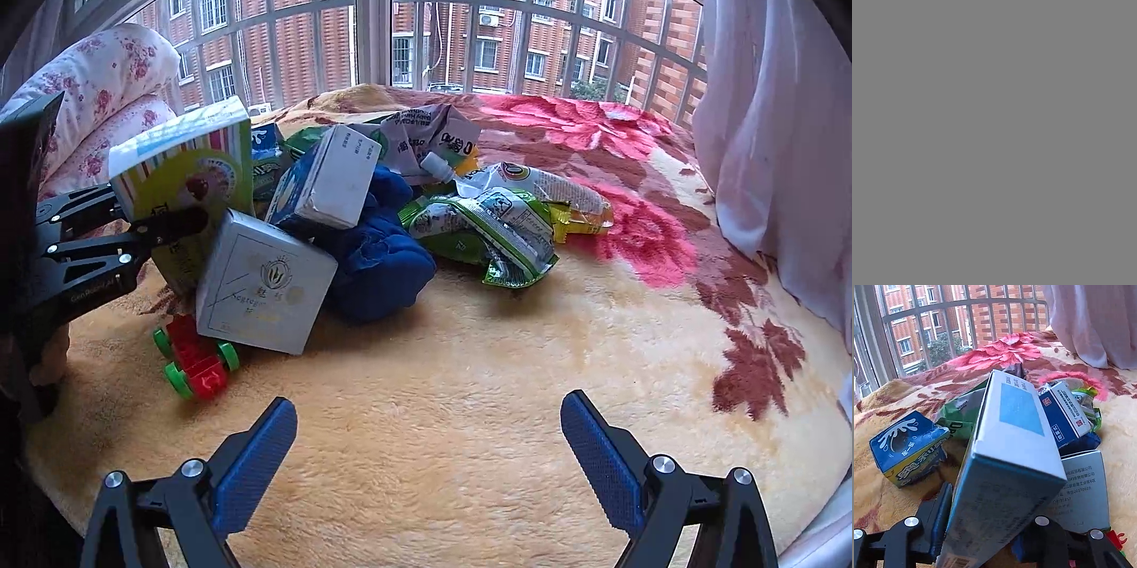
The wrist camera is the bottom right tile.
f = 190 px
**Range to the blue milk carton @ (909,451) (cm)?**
I'd estimate 17.2 cm.

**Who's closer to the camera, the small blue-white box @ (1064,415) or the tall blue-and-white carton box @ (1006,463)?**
Pretty sure it's the tall blue-and-white carton box.

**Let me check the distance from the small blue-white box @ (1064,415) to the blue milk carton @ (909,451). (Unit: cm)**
They're about 15.0 cm apart.

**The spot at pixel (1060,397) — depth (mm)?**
I'd estimate 154 mm.

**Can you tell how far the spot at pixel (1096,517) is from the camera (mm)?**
Looks like 108 mm.

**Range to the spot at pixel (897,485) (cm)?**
It's 18.7 cm away.

